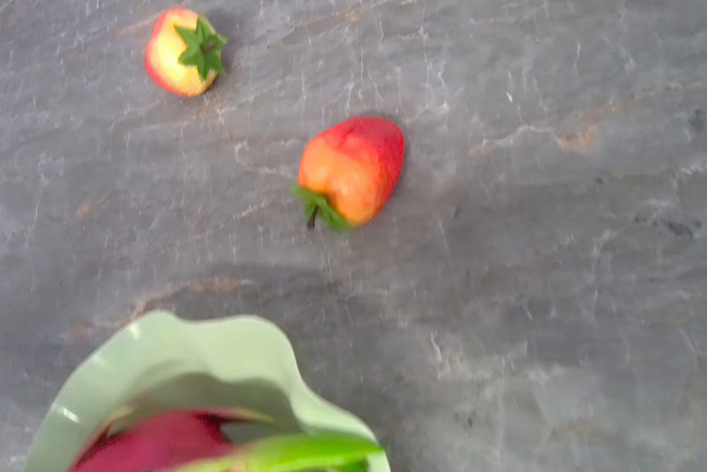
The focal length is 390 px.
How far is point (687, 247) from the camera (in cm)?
19.6
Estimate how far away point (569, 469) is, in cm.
19.5
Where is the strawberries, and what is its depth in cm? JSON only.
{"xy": [353, 170], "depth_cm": 21.5}
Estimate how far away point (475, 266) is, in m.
0.228
